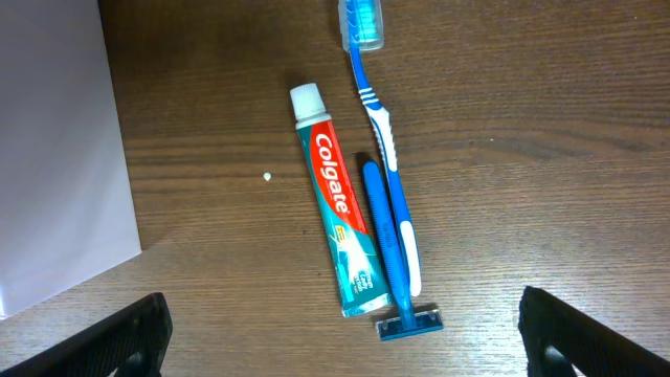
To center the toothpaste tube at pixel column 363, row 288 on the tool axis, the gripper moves 1.9 centimetres right and 7.3 centimetres down.
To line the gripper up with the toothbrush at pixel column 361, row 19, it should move 1.6 centimetres right and 7.8 centimetres up.
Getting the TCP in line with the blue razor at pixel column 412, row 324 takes 5.1 centimetres right and 9.7 centimetres down.
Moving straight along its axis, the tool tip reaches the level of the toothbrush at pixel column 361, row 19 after 14.1 centimetres.
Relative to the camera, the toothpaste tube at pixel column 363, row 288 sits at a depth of 21.0 centimetres.
